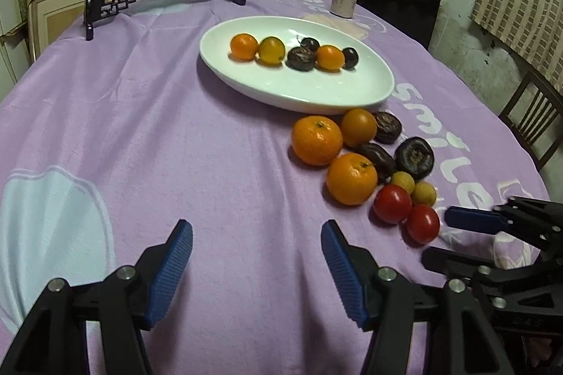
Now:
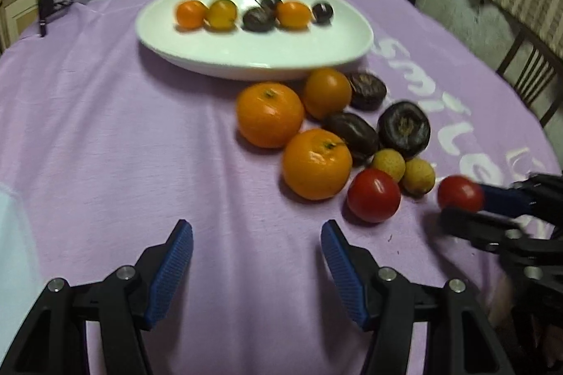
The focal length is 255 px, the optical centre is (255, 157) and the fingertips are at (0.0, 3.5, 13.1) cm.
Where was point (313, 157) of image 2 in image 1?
[353, 171]
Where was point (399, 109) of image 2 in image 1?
[411, 143]
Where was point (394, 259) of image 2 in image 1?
[403, 258]
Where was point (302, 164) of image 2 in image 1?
[345, 176]
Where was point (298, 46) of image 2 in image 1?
[332, 86]
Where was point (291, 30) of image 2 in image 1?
[327, 70]
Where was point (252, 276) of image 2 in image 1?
[307, 256]
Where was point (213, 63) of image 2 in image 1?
[266, 93]
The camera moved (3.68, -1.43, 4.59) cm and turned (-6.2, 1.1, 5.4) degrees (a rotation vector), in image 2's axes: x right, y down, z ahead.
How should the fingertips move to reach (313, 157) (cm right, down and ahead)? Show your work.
Match in image 1: (353, 171)
Lens distortion: too large to triangulate
Depth: about 12.8 cm
Right of the camera = (x - centre x) * depth / focal length = (313 - 255) * 12.8 / 255 = 2.9 cm
Down from the camera = (y - centre y) * depth / focal length = (157 - 157) * 12.8 / 255 = 0.0 cm
From the fingertips = (right, down, depth) - fingertips = (2.9, 0.0, 12.8) - (0.0, 3.5, 13.1) = (2.9, -3.5, -0.3) cm
Would the fingertips close on that exact spot? no
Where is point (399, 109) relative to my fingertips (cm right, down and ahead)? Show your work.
Match in image 1: (411, 143)
Lens distortion: too large to triangulate
Depth: about 16.3 cm
Right of the camera: about 10.5 cm
Down from the camera: about -3.5 cm
From the fingertips = (right, down, depth) - fingertips = (10.5, -3.5, 16.3) - (0.0, 3.5, 13.1) = (10.5, -7.0, 3.2) cm
Would the fingertips close on that exact spot? no
